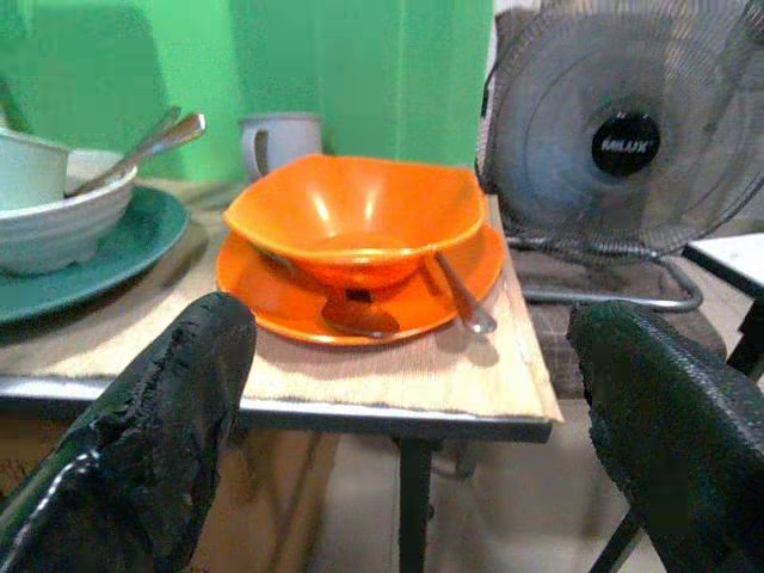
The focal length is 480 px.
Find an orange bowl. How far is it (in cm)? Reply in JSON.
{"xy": [356, 221], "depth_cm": 42.2}
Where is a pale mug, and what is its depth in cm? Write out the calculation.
Pixel: (275, 137)
Opposite edges: (241, 148), (320, 141)
Apparent size = √((320 − 241)² + (148 − 141)²) = 79 px
Actual size ≈ 7.3 cm
Distance = focal length × actual size ÷ apparent size = 480 × 7.3 ÷ 79 = 44.4 cm
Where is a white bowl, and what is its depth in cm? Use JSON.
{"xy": [45, 238], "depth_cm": 32.6}
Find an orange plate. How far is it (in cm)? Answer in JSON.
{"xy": [284, 299], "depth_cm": 33.1}
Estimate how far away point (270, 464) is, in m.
0.55
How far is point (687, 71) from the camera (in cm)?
67.8
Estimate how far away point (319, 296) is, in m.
0.33
